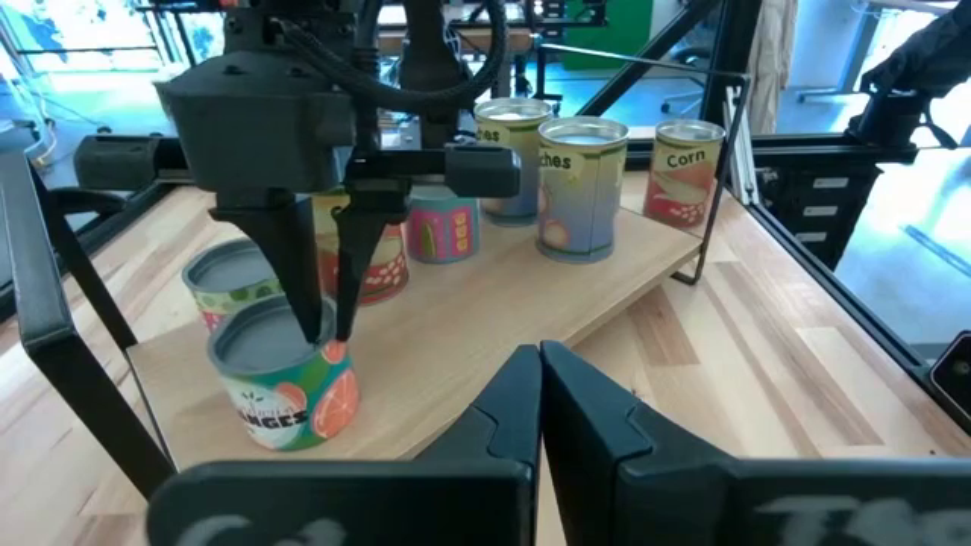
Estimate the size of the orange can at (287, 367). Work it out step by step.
Actual size ≈ 8.4 cm
Edges: (255, 301), (324, 440)
Apparent size = √((324 - 255)² + (440 - 301)²) = 155 px
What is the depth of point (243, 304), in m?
0.284
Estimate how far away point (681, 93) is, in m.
3.571
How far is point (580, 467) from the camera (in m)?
0.074
